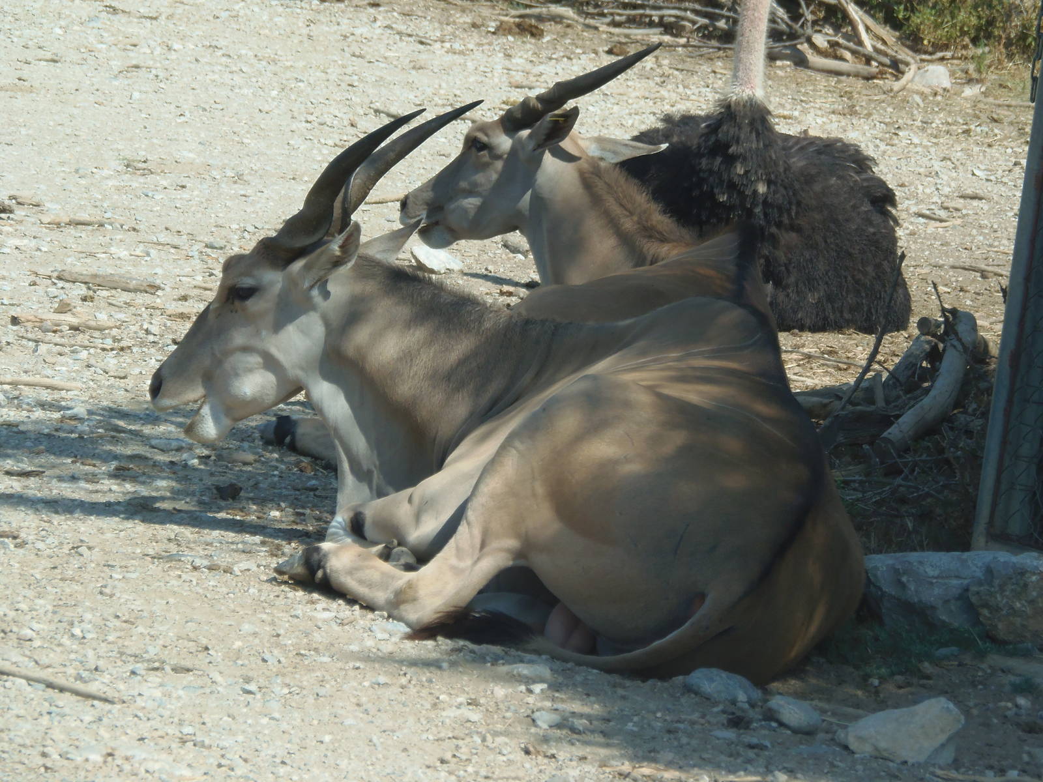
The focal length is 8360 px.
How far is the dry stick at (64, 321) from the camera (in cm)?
2280.2
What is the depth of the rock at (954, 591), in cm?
1982.8
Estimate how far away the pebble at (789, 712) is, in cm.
1567.0
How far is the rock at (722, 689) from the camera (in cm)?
1591.6
